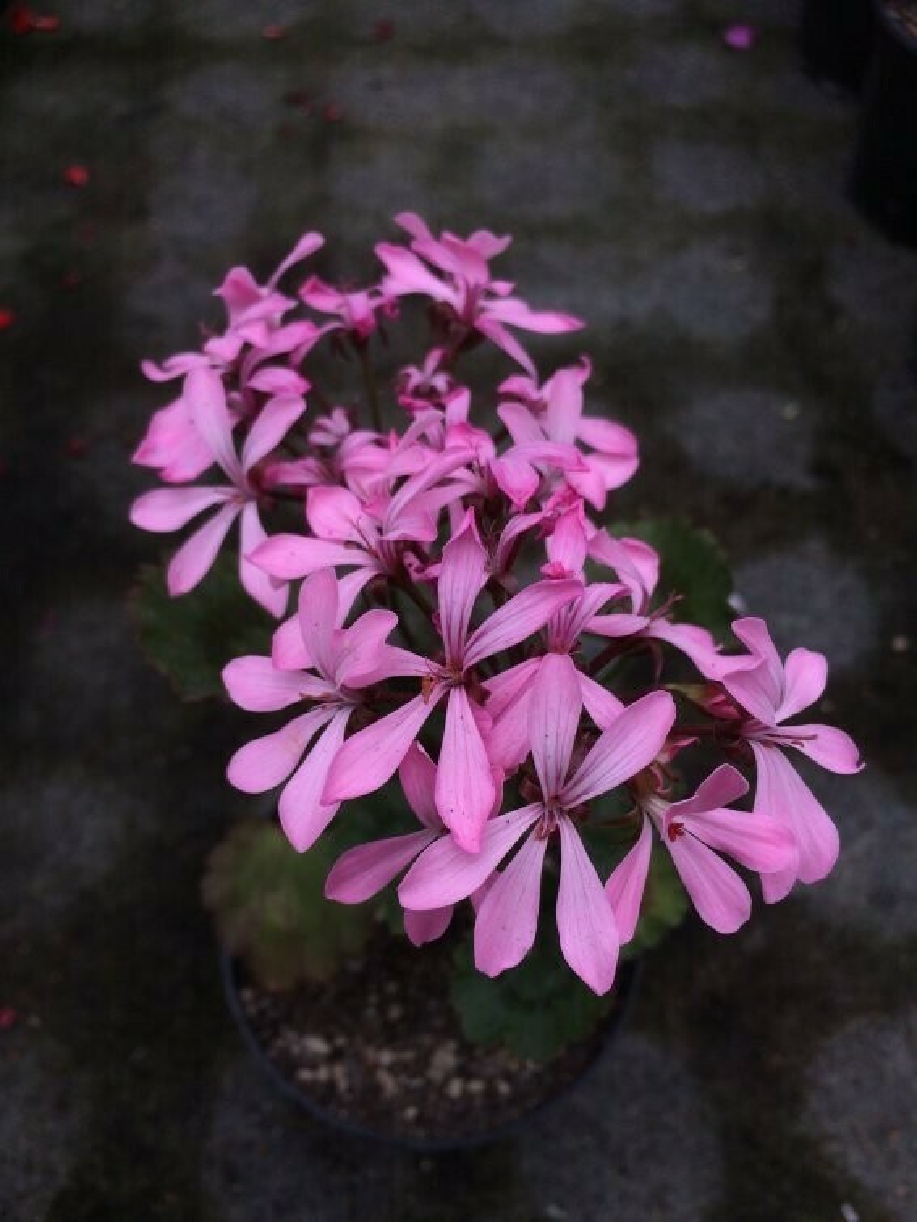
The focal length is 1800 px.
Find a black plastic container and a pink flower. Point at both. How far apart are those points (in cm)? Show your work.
Black plastic container: pixel (405, 1141), depth: about 44.9 cm
Pink flower: pixel (450, 684), depth: about 30.2 cm
Gap in the image plane: about 12.1 cm
Depth gap = 44.9 - 30.2 = 14.7 cm
Straight-line distance = sqrt(gap in the image plane^2 + depth gap^2) = sqrt(12.1^2 + 14.7^2) = 19.0 cm
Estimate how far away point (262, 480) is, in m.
0.35
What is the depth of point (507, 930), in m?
0.29
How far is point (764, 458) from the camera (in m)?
0.63
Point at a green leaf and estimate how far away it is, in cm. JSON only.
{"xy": [280, 907], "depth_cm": 45.2}
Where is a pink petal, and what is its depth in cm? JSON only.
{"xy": [584, 915], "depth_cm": 29.1}
